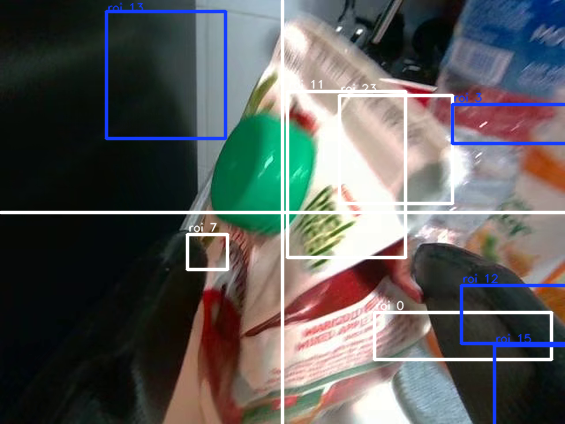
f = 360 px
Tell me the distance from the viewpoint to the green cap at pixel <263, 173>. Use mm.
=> 88
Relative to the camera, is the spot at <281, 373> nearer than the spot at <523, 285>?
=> No.
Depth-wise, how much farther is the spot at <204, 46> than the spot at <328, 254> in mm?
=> 451
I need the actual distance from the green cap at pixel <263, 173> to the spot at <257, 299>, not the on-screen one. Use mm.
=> 34
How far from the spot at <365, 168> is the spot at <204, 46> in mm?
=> 527
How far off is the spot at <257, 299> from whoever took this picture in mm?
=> 96
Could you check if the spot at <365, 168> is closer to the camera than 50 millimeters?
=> No.
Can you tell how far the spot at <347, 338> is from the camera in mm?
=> 99
